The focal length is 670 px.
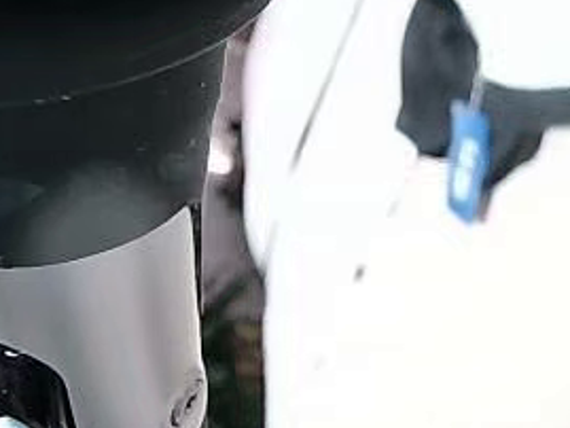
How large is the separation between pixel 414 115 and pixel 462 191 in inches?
3.92

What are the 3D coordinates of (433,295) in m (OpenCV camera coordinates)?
(0.111, 0.060, 0.499)

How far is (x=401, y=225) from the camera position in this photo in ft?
1.827

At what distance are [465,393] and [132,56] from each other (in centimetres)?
43.6

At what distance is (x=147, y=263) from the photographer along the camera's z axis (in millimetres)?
75

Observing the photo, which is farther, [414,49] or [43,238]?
[414,49]

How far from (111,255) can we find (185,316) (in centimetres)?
1.5

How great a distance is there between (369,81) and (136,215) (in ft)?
2.006

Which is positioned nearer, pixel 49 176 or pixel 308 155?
pixel 49 176

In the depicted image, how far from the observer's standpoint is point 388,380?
1.769 ft

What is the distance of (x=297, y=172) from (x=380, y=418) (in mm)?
347

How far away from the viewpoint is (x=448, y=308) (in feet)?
1.574

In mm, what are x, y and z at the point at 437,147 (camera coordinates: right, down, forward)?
(119, -53, 514)

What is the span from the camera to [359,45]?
0.703 metres

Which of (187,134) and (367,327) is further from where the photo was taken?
(367,327)

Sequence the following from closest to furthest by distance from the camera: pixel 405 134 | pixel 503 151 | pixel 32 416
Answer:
pixel 32 416 → pixel 503 151 → pixel 405 134

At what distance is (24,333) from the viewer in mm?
75

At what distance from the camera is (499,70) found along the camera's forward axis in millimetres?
442

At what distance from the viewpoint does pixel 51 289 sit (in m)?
0.072

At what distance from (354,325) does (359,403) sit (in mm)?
67

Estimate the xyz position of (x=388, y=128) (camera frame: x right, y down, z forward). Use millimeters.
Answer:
(95, -80, 605)

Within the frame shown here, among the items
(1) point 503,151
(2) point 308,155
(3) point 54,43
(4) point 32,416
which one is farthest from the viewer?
(2) point 308,155

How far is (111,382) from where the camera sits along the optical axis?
0.080m
